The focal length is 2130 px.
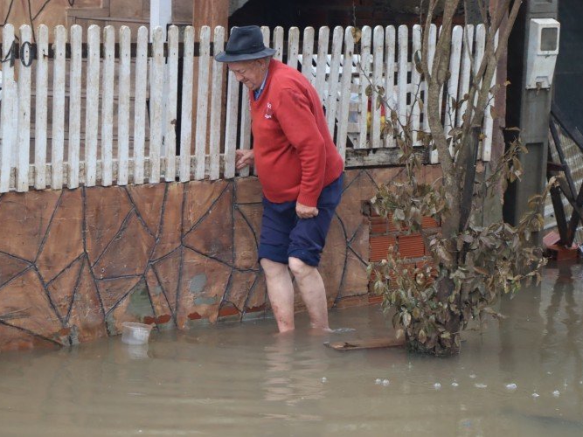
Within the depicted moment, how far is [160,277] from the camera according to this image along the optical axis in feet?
42.3

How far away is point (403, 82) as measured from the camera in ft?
46.9

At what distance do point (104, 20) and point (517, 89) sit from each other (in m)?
3.78

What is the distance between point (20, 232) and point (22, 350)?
27.9 inches

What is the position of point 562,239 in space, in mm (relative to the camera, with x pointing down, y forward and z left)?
(177, 17550, -2236)

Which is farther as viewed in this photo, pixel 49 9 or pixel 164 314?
pixel 49 9

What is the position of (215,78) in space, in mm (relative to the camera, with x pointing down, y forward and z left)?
(-852, 12913, 462)

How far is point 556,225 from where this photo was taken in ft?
60.6

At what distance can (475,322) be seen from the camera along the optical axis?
13.7 metres

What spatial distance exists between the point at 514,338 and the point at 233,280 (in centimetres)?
185

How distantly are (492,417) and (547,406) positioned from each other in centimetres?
41

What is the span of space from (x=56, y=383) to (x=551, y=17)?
22.9ft

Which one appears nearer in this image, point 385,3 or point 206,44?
point 206,44

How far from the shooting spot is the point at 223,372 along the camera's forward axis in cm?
1137

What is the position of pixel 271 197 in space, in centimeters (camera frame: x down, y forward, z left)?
(-12, 1272, 12)

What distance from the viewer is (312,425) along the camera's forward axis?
31.9ft

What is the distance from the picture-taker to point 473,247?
38.0 feet

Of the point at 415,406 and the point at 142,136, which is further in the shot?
the point at 142,136

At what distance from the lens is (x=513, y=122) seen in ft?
54.4

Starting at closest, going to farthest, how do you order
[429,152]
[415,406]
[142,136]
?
[415,406]
[142,136]
[429,152]

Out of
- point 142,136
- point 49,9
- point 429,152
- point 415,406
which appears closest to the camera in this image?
point 415,406

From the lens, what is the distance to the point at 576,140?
16.8 meters

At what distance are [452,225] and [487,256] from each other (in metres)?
0.26
